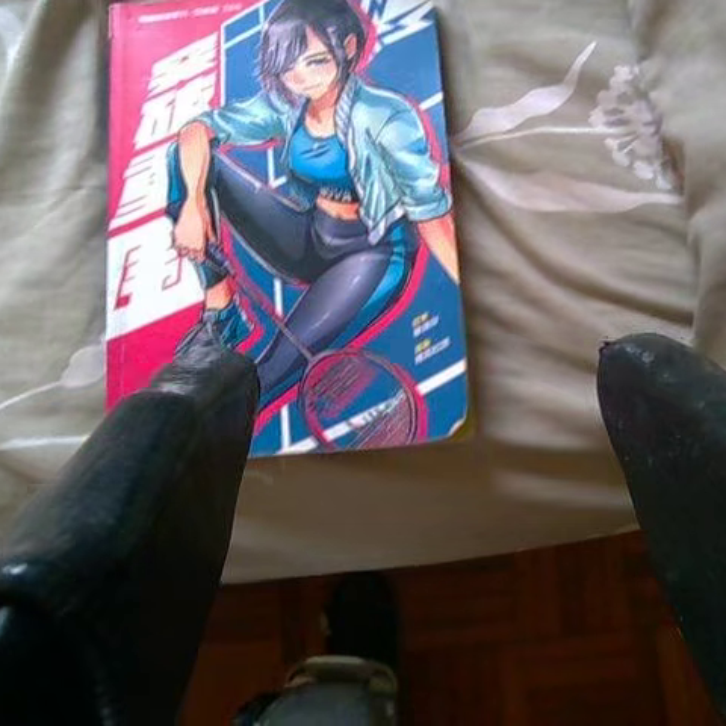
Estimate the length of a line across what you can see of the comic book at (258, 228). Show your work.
Actual size ≈ 14.7 cm
Edges: (108, 228), (452, 228)
Size in pixels = 452 - 108 = 344 px
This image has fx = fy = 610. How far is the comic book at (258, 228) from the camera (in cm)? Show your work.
Distance = focal length * actual size / size in pixels = 610 * 14.7 / 344 = 26.1 cm
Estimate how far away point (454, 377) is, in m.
0.240
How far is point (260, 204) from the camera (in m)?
0.256
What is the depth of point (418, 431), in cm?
23.7
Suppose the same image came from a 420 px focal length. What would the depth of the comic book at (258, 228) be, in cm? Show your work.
Distance = focal length * actual size / size in pixels = 420 * 14.7 / 344 = 17.9 cm
